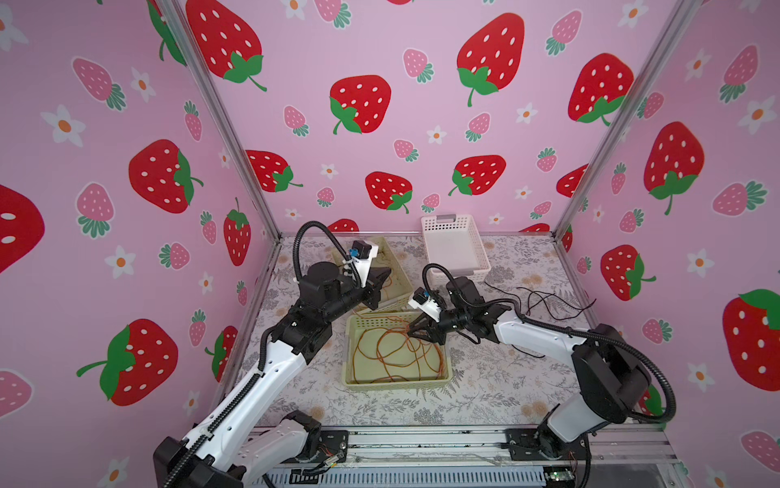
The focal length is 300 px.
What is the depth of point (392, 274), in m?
1.091
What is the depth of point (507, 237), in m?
1.228
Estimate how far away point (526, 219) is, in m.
1.225
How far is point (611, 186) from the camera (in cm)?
96.3
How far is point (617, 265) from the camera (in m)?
0.934
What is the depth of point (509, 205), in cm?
117.4
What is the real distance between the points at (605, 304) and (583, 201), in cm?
38.9
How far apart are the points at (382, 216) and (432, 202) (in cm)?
20.6
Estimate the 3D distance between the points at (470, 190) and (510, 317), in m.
0.631
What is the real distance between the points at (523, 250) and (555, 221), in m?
0.207
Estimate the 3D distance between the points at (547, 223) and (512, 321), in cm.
79.1
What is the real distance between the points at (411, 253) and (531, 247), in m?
0.486
